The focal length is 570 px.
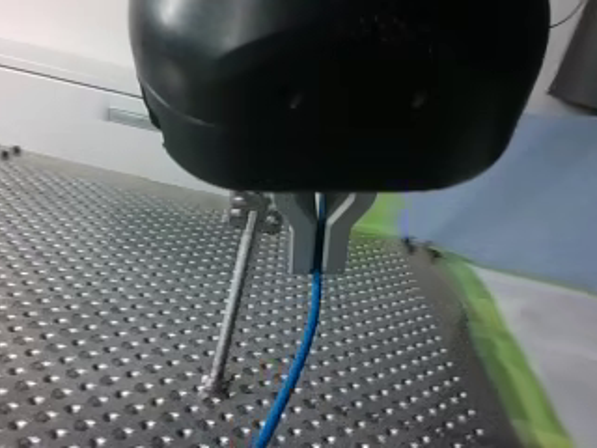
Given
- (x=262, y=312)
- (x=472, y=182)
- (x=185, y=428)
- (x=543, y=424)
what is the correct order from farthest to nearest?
(x=472, y=182), (x=262, y=312), (x=543, y=424), (x=185, y=428)

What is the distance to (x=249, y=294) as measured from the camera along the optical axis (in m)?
0.474

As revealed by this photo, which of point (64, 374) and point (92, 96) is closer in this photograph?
point (64, 374)

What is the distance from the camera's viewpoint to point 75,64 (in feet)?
4.016

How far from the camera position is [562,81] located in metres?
1.284

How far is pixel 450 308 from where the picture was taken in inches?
21.72

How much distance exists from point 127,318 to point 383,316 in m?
0.221

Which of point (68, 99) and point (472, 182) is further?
point (68, 99)

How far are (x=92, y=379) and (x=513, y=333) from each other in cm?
38.5

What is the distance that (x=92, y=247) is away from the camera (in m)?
0.485

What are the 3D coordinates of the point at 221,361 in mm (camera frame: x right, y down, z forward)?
(-46, 82, 335)

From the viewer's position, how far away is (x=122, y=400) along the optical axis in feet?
1.011

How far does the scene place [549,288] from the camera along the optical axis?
0.706 meters

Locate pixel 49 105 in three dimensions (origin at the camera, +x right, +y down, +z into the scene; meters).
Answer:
(-0.504, -0.240, 1.139)

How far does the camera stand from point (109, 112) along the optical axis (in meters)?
1.143

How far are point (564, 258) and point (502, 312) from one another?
370mm

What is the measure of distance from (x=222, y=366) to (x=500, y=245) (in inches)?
26.64

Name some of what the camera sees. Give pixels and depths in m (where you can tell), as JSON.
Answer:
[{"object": "post", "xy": [234, 301], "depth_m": 0.324}, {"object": "blue cable", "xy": [305, 346]}]
